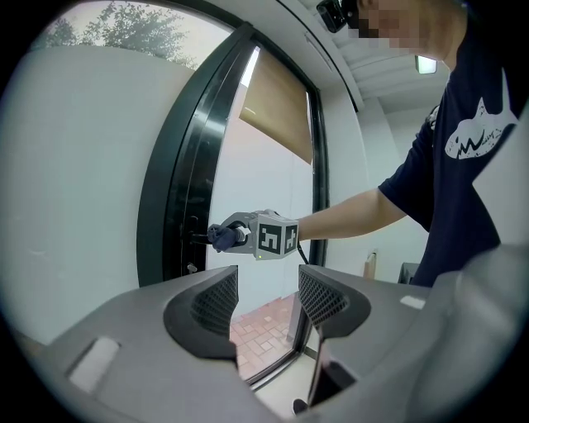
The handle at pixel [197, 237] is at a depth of 30.5 cm.
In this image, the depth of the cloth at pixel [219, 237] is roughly 27.9 cm.
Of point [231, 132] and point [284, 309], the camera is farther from point [284, 309].
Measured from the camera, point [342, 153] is 78.6 cm away.
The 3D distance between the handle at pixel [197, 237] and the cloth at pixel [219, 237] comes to 8.0 cm.
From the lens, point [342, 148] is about 78.8 cm away.
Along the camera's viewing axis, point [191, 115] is 27.7 cm out.
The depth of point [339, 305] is 4.9 cm.
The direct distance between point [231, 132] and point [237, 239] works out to 38.9 cm.
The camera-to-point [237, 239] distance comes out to 29.7 cm.
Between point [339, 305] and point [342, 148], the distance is 104.2 cm.
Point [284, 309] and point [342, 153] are 117.2 cm apart.
